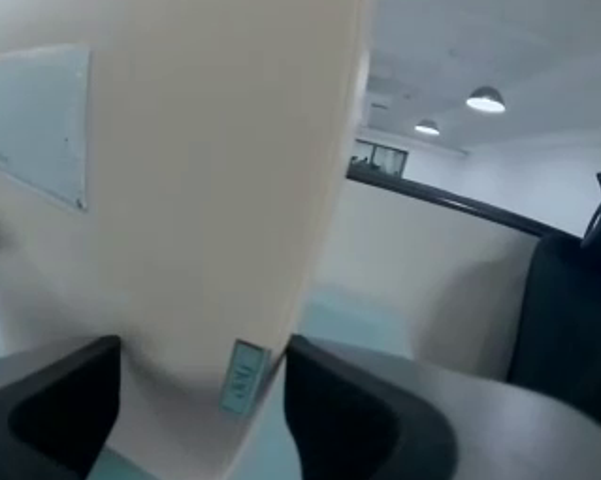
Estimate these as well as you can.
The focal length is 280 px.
Operator: Camera distance of the spot at column 454, row 119 in meters? Answer in JSON.
Robot: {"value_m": 6.03}
Operator: Camera distance of the spot at column 375, row 322 in meters? Answer in JSON.
Robot: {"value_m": 0.60}
Operator: Camera distance of the spot at column 438, row 166 in meters? Answer in JSON.
Robot: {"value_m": 6.87}
Operator: Camera distance of the spot at column 409, row 130 in meters? Answer in JSON.
Robot: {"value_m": 6.49}
